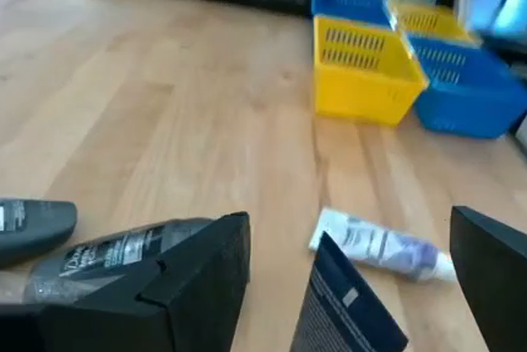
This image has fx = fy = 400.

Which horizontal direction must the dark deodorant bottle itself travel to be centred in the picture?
right
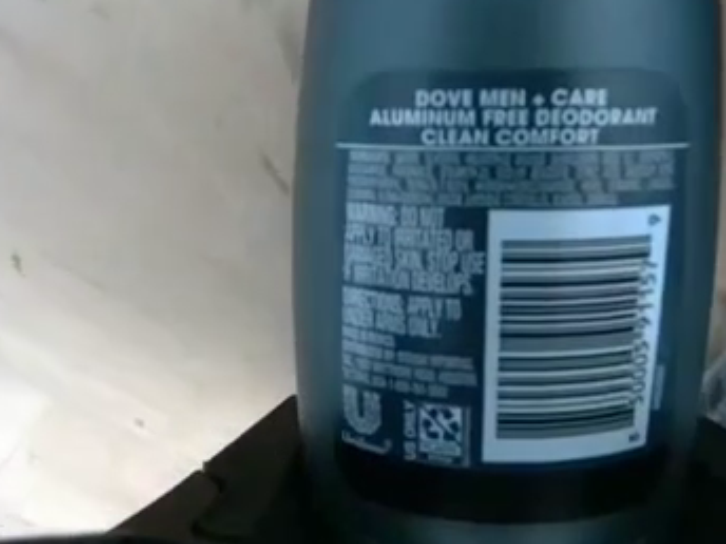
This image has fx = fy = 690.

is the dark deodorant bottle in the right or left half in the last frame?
right
